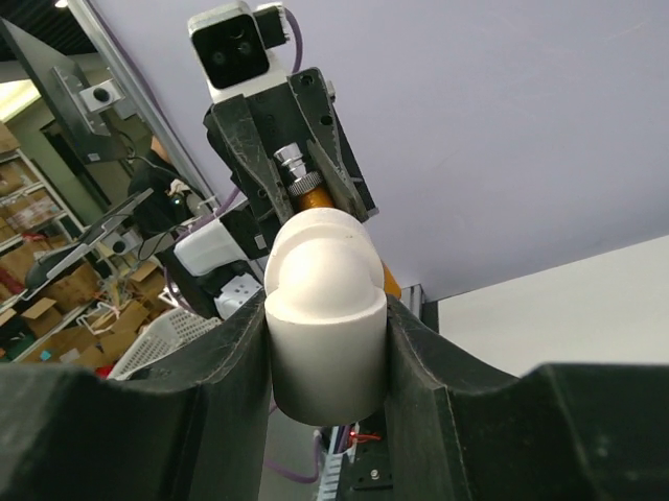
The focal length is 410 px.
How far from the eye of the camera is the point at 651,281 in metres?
0.542

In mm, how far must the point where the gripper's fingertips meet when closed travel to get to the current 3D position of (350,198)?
60

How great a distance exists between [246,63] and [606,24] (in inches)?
21.12

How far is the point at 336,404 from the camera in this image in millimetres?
106

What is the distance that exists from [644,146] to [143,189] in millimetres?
1062

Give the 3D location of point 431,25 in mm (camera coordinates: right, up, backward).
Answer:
(137, 324, -585)

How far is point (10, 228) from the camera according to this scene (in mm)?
3467

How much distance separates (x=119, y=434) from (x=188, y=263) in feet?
1.750

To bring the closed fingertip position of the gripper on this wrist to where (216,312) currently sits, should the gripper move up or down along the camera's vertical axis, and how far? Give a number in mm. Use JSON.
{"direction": "down", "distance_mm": 72}

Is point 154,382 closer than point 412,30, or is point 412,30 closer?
point 154,382

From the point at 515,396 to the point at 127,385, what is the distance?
40mm

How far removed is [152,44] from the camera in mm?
677

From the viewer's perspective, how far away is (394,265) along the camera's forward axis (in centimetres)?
79.9

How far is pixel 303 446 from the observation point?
0.589 m

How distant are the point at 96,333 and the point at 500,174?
11.036ft

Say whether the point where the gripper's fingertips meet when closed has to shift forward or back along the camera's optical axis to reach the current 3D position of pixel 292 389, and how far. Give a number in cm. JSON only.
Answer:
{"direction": "back", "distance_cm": 4.1}

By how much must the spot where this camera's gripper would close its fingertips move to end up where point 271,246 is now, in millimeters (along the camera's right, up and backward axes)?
(-38, 20, -109)

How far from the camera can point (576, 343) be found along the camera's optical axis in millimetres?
516

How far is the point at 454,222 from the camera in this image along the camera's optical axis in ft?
2.392

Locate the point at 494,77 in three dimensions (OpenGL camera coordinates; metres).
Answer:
(0.235, 0.255, -0.601)

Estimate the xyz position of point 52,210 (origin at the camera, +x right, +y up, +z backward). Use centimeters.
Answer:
(-263.9, 37.0, -377.4)

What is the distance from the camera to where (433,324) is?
69.1cm

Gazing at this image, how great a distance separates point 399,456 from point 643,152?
71.2 centimetres

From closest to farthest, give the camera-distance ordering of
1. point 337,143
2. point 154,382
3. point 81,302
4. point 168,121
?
point 154,382
point 337,143
point 168,121
point 81,302

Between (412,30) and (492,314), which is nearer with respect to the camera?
(412,30)

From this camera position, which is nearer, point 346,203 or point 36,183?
point 346,203

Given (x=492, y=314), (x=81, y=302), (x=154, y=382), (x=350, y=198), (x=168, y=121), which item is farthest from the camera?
(x=81, y=302)
